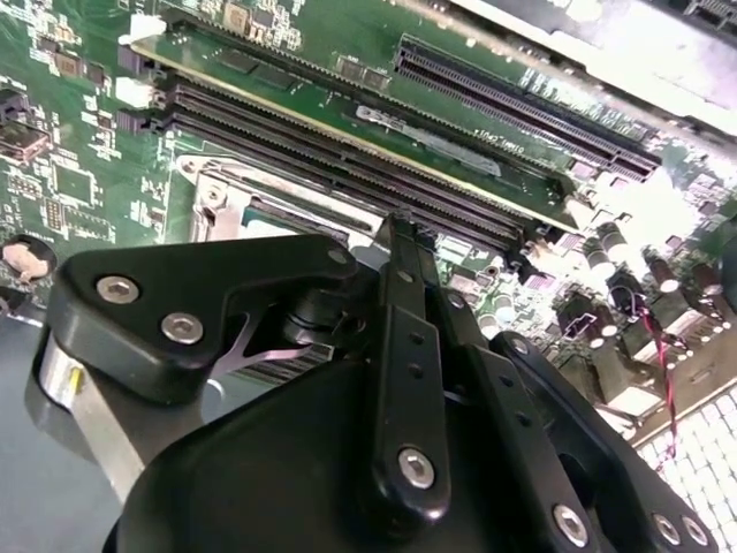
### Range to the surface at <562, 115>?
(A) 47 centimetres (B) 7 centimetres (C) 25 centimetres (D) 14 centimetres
(D)

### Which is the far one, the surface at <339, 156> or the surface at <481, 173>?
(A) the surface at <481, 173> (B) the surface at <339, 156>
(B)

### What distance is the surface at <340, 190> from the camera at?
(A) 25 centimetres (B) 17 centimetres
(B)

